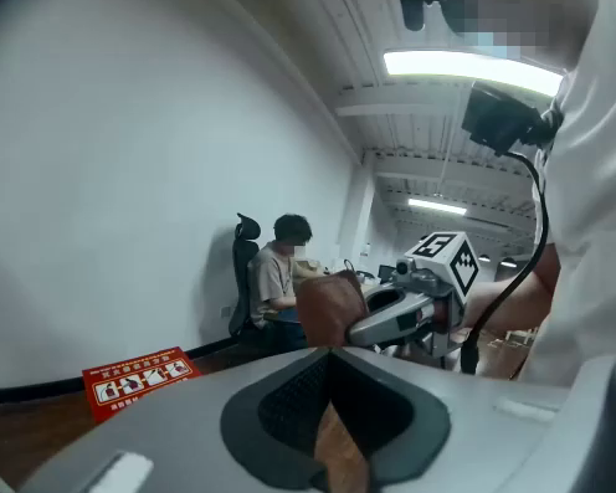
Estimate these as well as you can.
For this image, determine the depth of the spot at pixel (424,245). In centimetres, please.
24.2
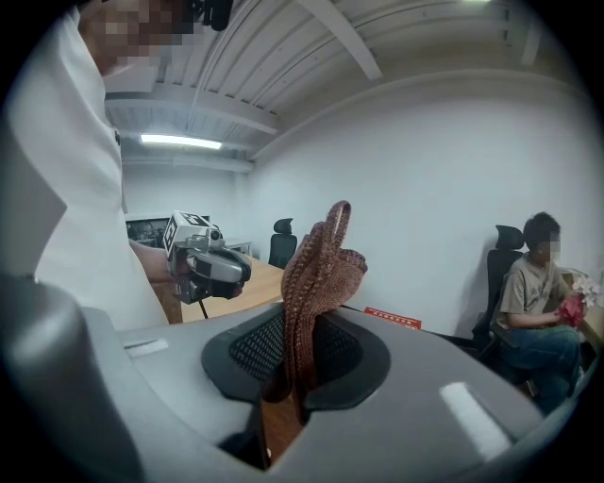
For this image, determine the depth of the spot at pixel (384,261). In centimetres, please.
126.7
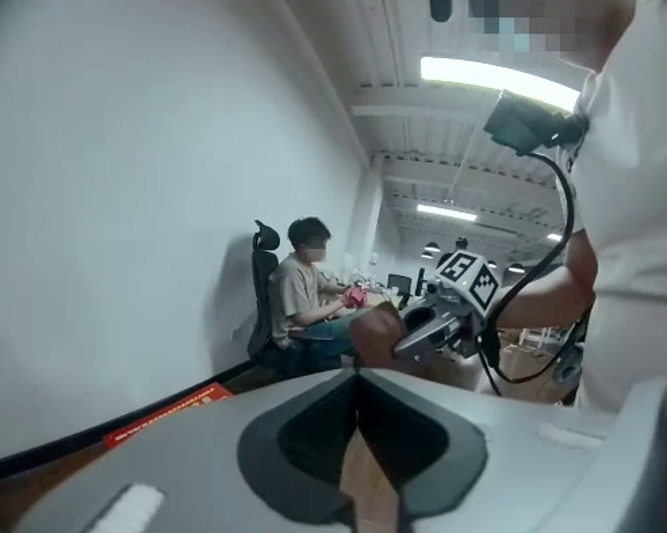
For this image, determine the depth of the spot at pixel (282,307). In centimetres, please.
106.0
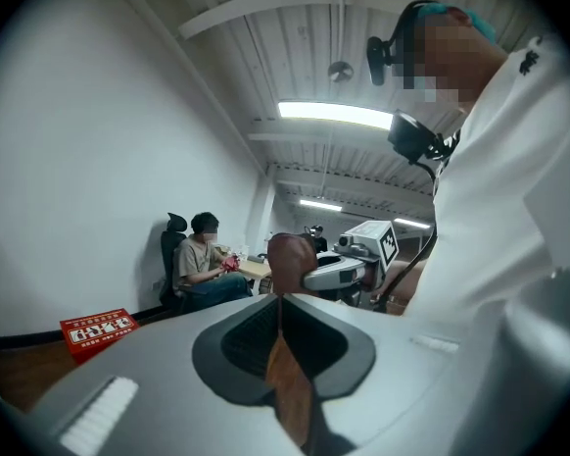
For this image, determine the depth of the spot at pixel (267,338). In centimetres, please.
9.0
